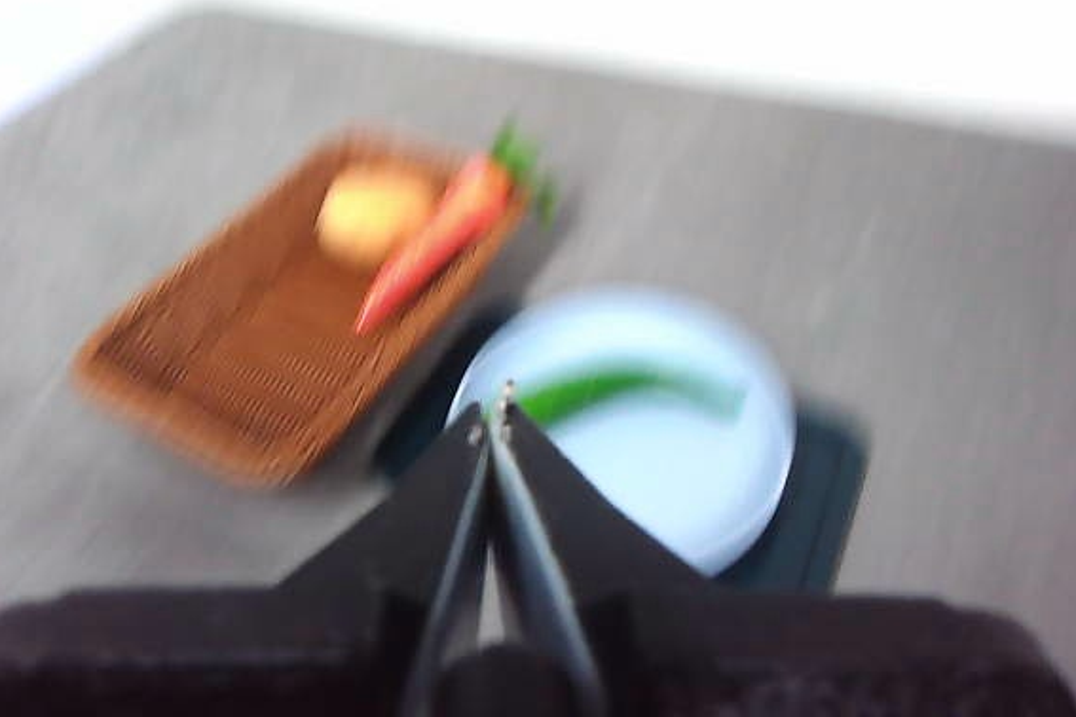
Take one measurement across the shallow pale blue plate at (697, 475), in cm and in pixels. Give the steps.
True size ≈ 19.0 cm
Edges: (511, 322), (782, 487)
Size in the image = sqrt((782 - 511)^2 + (487 - 322)^2) = 317 px
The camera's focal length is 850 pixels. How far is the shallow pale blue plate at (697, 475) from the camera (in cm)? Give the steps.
Depth = focal length * true size / size in the image = 850 * 19.0 / 317 = 50.9 cm
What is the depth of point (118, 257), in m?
0.704
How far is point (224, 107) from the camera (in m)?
0.856
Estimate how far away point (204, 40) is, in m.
0.962
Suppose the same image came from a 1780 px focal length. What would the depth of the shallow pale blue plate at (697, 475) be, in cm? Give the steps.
Depth = focal length * true size / size in the image = 1780 * 19.0 / 317 = 106.7 cm
